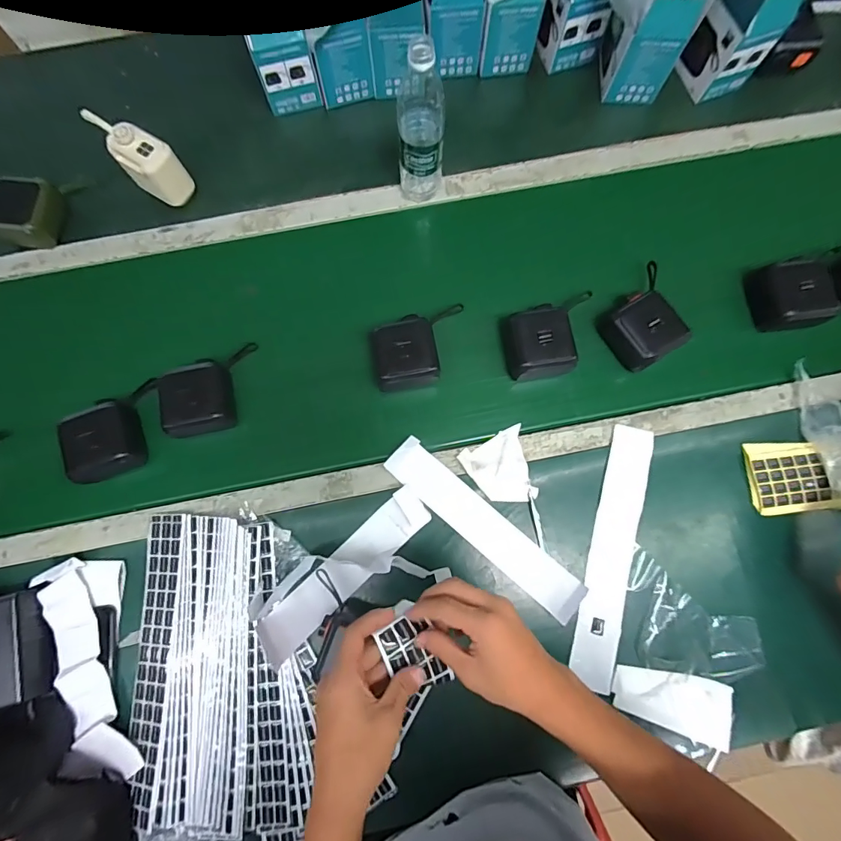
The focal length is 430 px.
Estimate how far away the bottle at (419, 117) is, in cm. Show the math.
Endpoints: (421, 34), (419, 202)
Physical size ~ 23.3 cm
Size in the image = sqrt((421 - 419)**2 + (202 - 34)**2) = 168 px
Distance = focal length * physical size / size in the image = 430 * 23.3 / 168 = 59.6 cm
